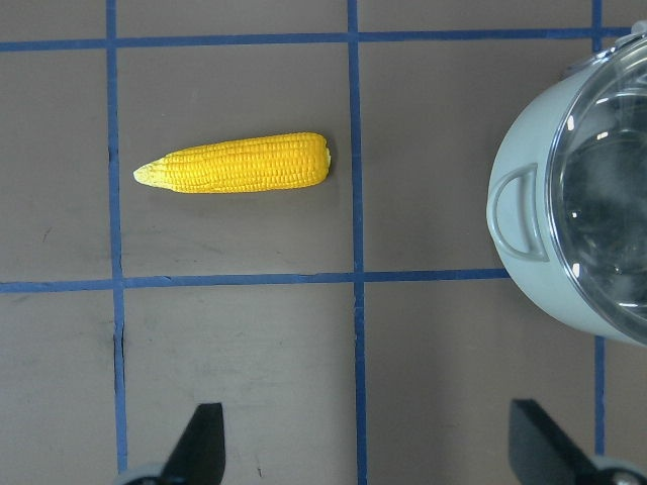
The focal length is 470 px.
Which lies at the greater depth: the spot at pixel (609,77) or the spot at pixel (135,183)?
the spot at pixel (135,183)
Camera-to-spot at pixel (253,34) range (inches)?
18.3 inches
From where this photo was taken, how far away is the spot at pixel (291,433) (inches)?
18.4 inches
What depth does the camera see the spot at pixel (410,99) at (inches)?
18.3 inches
Quick check: how far is the spot at pixel (348,366) from the spot at pixel (135,183) (inches)?
11.0 inches
Let me know the depth of the spot at pixel (22,141). Measure in inches.
18.3 inches
Camera distance of the spot at pixel (348,366) (inches)?
18.4 inches
